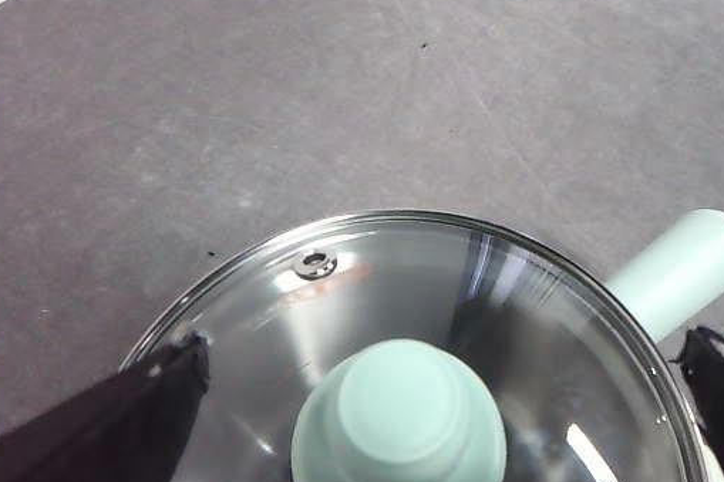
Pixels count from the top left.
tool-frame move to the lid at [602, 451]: Right: 44 mm, then down: 64 mm, then forward: 44 mm.
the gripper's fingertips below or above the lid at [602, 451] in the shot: Above.
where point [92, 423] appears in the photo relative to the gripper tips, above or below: Below.
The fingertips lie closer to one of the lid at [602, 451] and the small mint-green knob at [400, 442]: the small mint-green knob.
